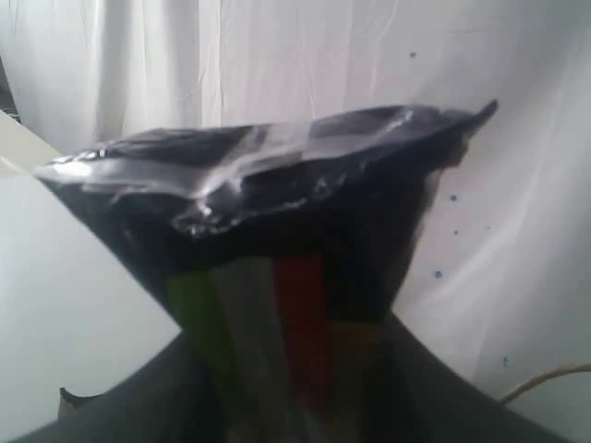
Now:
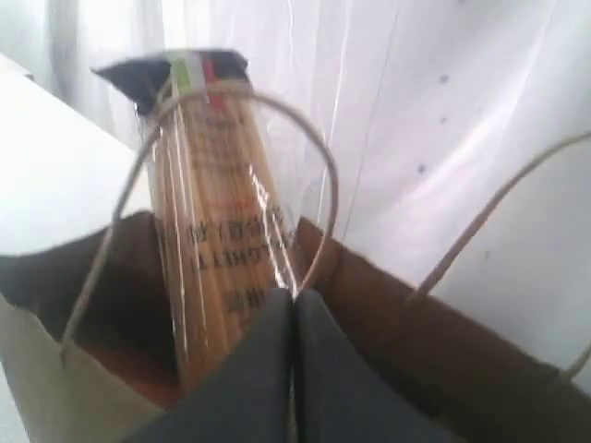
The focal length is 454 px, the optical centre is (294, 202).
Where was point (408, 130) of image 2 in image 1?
[424, 238]
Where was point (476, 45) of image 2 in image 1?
[483, 170]
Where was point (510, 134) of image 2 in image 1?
[519, 249]
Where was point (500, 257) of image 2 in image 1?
[517, 365]
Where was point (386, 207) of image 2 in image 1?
[405, 307]
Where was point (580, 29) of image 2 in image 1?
[575, 165]
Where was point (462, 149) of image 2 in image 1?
[475, 259]
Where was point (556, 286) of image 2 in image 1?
[571, 399]
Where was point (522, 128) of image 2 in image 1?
[529, 245]
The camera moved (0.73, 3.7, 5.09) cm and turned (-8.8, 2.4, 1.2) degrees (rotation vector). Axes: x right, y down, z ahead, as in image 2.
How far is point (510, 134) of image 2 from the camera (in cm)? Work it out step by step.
In image 1: (519, 249)
Lens distortion: small
With the camera's turn undone = (519, 249) rotated by (8.8, -2.4, -1.2) degrees = (495, 174)
Parallax in y = 174 - 134 = 40 px
Pixels from centre = 174 - 202 = -28 px
Depth = (focal length * move down - pixels from centre * move ahead) / parallax = (454 * 3.7 - (-28) * 5.09) / 40 = (1679.8 - (-142.52)) / 40 = 1822.32 / 40 = 45.6 cm
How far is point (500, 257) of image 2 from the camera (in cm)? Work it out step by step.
In image 1: (517, 365)
Lens distortion: small
With the camera's turn undone = (517, 365) rotated by (8.8, -2.4, -1.2) degrees = (488, 283)
Parallax in y = 283 - 257 = 26 px
Pixels from centre = 283 - 202 = 81 px
Depth = (focal length * move down - pixels from centre * move ahead) / parallax = (454 * 3.7 - 81 * 5.09) / 26 = (1679.8 - 412.29) / 26 = 1267.51 / 26 = 48.8 cm
